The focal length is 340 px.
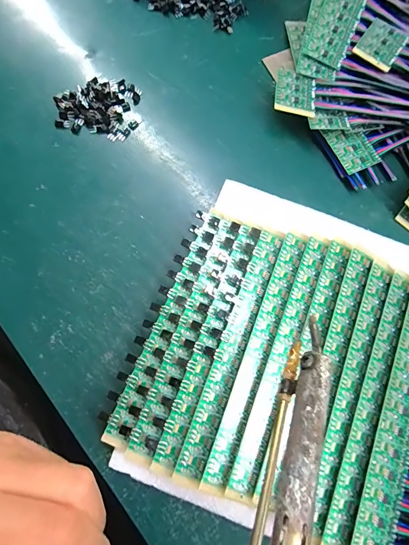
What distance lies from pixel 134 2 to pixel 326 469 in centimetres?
40.4

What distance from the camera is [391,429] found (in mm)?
198

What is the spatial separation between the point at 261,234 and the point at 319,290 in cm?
5.3

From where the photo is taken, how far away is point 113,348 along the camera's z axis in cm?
23.3

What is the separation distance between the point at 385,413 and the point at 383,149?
0.20 metres

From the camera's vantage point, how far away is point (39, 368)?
0.23 m

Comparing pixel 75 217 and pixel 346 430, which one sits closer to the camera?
pixel 346 430

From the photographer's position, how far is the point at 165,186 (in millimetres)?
267

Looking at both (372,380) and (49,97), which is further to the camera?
(49,97)

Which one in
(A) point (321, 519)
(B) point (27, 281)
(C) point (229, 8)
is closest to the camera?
(A) point (321, 519)

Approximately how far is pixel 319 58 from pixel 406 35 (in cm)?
7.4

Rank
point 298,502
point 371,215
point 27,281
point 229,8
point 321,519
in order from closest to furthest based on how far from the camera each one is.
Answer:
point 298,502, point 321,519, point 27,281, point 371,215, point 229,8

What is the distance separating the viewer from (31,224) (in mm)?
252

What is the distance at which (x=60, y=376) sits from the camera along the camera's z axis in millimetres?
226

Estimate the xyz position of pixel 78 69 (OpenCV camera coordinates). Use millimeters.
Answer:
(-108, -174, 286)

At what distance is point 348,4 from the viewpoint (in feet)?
0.91

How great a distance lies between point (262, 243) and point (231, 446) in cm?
12.6

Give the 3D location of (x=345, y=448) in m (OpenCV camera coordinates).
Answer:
(0.079, 0.098, 0.192)

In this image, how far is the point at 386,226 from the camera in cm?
26.8

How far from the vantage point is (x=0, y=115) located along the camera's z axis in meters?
0.27

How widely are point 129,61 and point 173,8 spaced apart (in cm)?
7.4

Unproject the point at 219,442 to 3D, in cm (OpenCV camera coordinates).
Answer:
(0.9, 9.6, 19.5)

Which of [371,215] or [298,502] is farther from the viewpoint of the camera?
[371,215]
